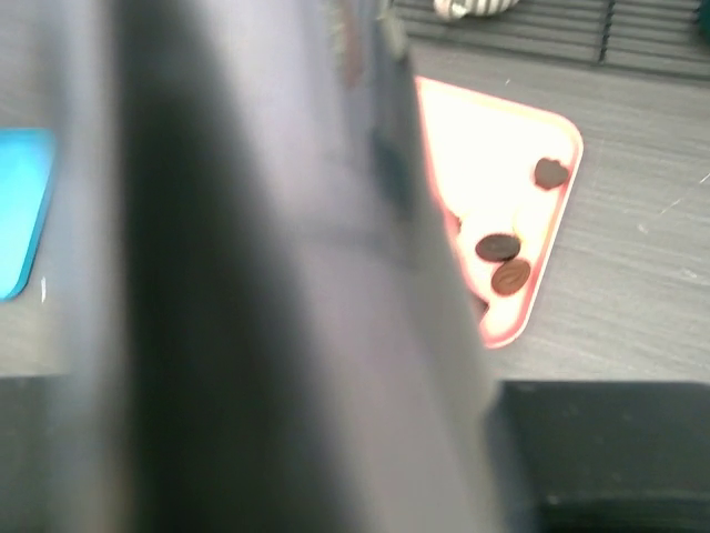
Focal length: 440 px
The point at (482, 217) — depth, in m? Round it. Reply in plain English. 0.37 metres from the camera.
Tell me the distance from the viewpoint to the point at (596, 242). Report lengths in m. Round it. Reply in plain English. 0.36 metres from the camera.
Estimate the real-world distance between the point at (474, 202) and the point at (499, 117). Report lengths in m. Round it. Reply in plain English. It's about 0.09 metres.
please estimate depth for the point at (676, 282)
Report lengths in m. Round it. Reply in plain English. 0.34 metres from the camera.
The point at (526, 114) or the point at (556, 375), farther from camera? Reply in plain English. the point at (526, 114)
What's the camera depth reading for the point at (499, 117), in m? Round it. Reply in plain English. About 0.40 metres from the camera.
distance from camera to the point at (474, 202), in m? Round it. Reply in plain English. The camera is 0.38 metres from the point at (474, 202).
